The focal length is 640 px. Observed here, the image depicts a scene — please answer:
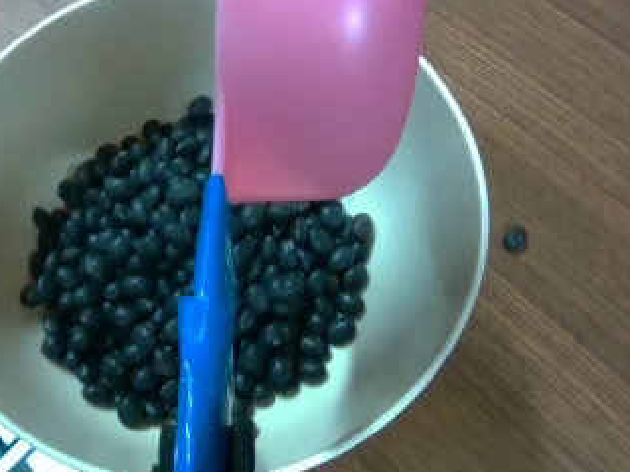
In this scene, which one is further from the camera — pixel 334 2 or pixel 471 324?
pixel 471 324

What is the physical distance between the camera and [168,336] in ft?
0.71

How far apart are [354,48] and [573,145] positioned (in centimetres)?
23.2

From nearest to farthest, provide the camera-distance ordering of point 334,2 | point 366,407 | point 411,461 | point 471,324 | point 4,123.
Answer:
point 334,2
point 366,407
point 4,123
point 411,461
point 471,324

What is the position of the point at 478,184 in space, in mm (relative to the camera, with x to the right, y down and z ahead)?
(45, -14, 193)

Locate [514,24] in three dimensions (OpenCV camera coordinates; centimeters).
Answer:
(9.8, -10.7, 35.2)

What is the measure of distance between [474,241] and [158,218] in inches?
4.17

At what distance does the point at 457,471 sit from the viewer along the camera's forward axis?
0.26m

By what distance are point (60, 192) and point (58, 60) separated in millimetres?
52

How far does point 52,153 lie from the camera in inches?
9.21

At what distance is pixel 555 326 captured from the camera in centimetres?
28.7

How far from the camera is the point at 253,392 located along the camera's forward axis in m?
0.22

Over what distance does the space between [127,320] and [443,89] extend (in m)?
0.13

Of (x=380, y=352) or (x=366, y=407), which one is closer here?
(x=366, y=407)

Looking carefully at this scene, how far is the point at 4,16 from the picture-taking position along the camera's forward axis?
0.34 metres

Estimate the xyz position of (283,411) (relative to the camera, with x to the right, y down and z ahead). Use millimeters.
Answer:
(-11, 60, 219)

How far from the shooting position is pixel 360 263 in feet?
0.80

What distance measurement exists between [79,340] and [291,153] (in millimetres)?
126

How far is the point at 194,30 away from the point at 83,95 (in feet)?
0.16

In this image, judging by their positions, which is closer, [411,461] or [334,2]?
[334,2]

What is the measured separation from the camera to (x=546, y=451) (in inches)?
10.47

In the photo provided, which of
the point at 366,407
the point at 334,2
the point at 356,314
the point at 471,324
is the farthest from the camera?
the point at 471,324

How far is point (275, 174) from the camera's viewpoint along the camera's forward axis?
0.429ft
